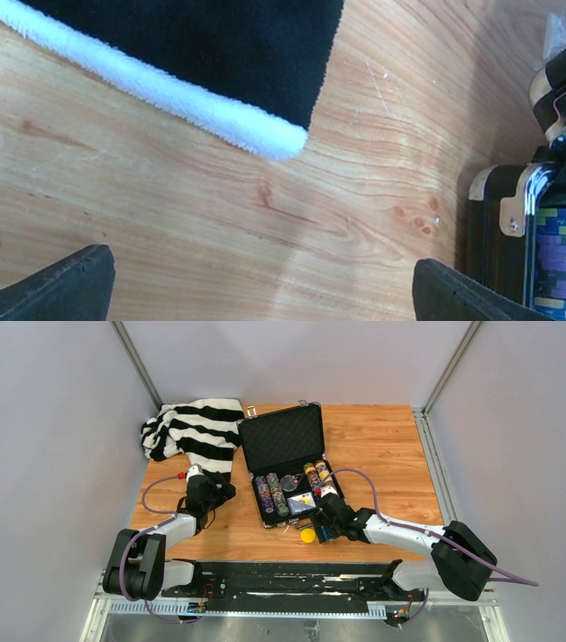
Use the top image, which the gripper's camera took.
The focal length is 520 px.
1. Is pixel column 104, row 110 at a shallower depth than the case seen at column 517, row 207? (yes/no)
yes
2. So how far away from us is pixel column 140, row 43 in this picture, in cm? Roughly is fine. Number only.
15
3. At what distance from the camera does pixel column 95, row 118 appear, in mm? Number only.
151
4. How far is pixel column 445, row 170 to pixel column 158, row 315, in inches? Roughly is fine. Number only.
5
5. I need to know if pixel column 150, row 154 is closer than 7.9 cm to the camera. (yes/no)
no
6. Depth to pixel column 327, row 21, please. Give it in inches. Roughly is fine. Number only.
7
